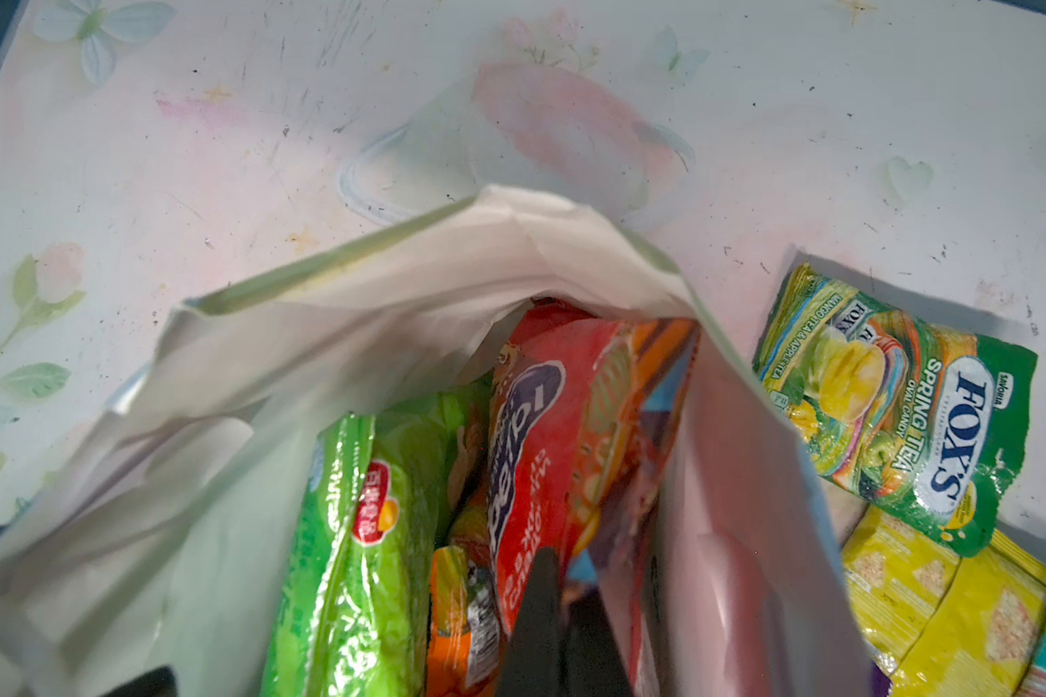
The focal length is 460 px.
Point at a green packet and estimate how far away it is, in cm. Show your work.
Pixel: (900, 395)
Opposite edges: (855, 494), (922, 321)
Size in the image = √((922 − 855)² + (494 − 321)²) = 186 px
Actual size ≈ 11.7 cm
Distance = focal length × actual size ÷ size in the image = 460 × 11.7 ÷ 186 = 28.9 cm
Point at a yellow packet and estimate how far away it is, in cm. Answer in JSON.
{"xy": [968, 658], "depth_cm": 28.3}
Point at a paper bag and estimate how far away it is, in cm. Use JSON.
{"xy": [755, 616], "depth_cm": 6.5}
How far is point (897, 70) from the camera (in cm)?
36.2
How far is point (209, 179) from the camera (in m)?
0.366
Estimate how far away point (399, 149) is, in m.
0.364
